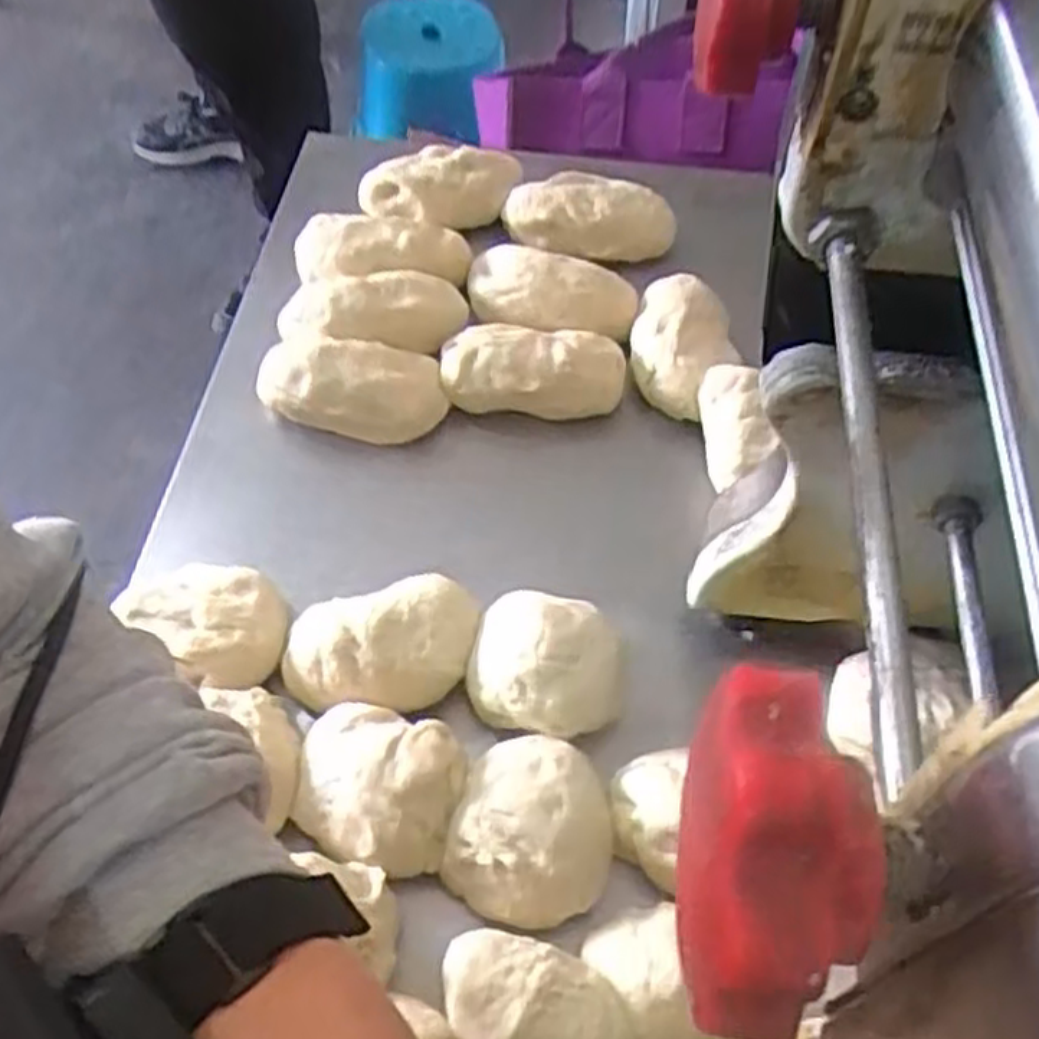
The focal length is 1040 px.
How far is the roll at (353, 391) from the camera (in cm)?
57.1
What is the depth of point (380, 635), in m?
0.455
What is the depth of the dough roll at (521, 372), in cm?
58.2
